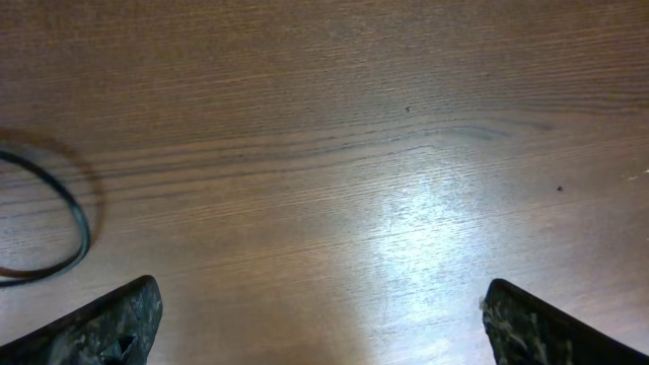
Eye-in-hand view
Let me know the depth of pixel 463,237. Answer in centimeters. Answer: 29.7 centimeters.
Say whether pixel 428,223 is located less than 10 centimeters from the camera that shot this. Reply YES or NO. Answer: NO.
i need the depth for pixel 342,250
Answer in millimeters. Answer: 280 millimeters.
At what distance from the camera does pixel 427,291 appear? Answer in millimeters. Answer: 317 millimeters.
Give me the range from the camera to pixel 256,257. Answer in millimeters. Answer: 267 millimeters.
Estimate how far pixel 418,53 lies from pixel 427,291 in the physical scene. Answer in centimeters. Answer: 21.9 centimeters.
